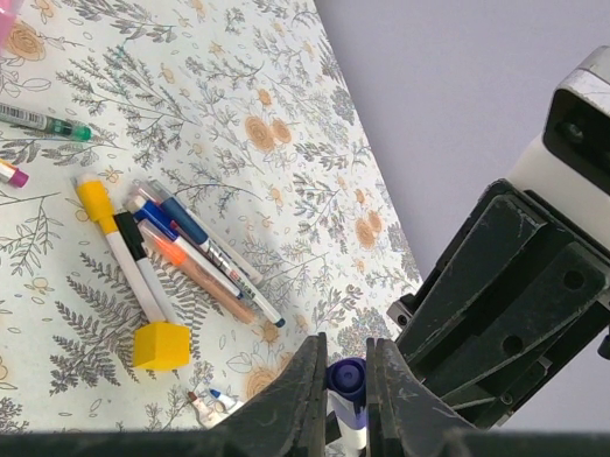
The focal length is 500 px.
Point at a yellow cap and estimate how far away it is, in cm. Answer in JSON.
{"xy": [162, 338], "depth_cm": 31.5}
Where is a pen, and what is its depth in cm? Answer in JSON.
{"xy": [8, 113], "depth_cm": 29.6}
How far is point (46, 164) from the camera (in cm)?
31.4
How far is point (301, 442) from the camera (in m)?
0.073
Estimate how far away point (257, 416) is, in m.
0.085
